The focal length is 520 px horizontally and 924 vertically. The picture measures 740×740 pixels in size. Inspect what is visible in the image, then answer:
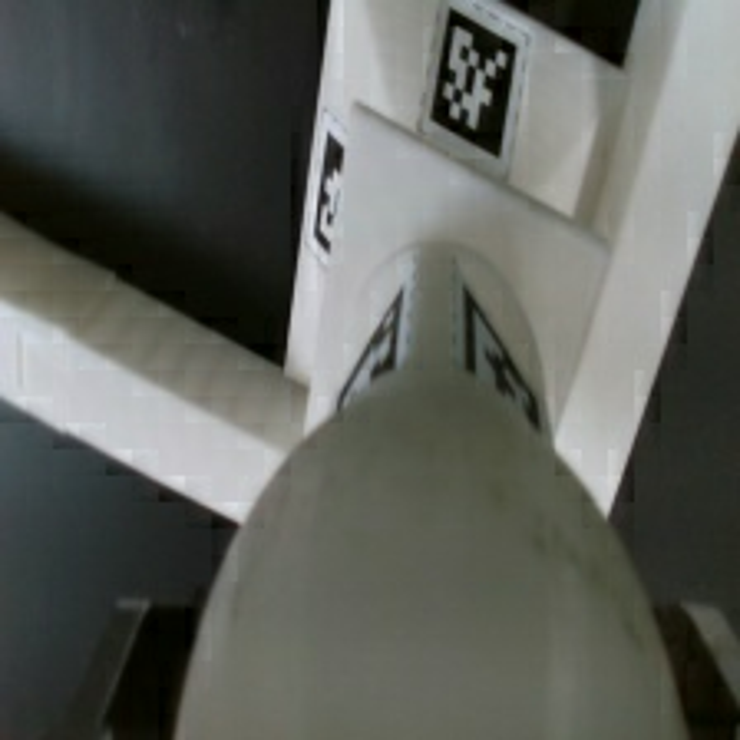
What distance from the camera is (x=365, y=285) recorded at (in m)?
0.112

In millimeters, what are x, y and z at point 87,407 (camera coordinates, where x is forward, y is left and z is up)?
(168, 92, -8)

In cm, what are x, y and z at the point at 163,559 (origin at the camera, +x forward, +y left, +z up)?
(22.0, 8.9, -4.6)

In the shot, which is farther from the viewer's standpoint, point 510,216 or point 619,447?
point 619,447

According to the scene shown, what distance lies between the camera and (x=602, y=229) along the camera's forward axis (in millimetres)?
150

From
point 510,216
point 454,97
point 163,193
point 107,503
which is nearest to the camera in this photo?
point 510,216

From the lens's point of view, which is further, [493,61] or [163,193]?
[163,193]

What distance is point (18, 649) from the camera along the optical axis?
0.241 metres

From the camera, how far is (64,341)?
0.536 ft

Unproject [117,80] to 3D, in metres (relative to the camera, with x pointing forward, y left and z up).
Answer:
(0.172, 0.085, 0.052)

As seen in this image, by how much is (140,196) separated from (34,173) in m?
0.038

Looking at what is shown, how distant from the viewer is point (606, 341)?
0.147 meters

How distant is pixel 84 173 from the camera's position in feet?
0.593

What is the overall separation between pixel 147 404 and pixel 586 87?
0.142 meters

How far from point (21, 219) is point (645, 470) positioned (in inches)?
9.04

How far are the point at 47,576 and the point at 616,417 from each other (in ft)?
0.756

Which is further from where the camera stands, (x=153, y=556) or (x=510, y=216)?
(x=153, y=556)

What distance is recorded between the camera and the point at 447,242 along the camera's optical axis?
0.355ft

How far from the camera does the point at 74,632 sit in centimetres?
23.5

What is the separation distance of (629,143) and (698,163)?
0.057 ft

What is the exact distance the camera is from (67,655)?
0.239 metres

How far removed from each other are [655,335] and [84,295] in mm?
178

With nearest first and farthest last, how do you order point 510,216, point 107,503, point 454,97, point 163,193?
point 510,216, point 454,97, point 163,193, point 107,503
